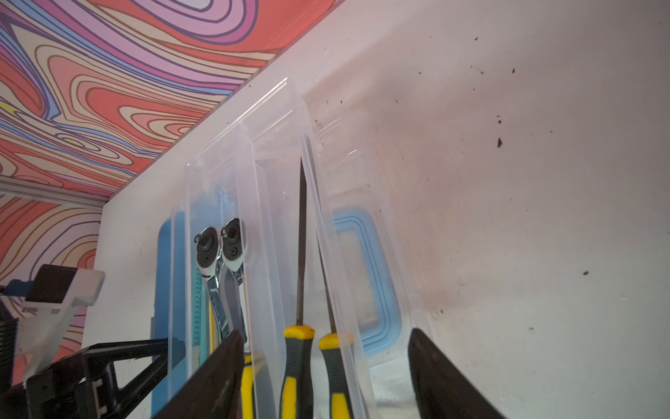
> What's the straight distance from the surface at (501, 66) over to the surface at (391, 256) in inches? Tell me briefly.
Just about 7.2 inches.
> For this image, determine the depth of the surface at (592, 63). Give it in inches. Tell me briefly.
6.7 inches.
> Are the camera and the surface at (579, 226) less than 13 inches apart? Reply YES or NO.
YES
